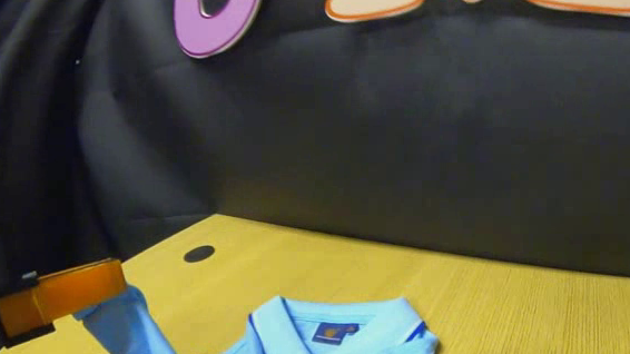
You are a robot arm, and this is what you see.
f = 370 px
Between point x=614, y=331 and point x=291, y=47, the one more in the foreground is point x=614, y=331.
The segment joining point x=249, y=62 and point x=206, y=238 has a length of 35.9 centimetres.
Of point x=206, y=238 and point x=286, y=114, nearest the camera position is point x=286, y=114.
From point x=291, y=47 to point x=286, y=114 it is 10.5 centimetres.
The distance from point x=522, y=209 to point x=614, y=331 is 19.1 centimetres.
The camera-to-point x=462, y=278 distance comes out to 38.2 centimetres.
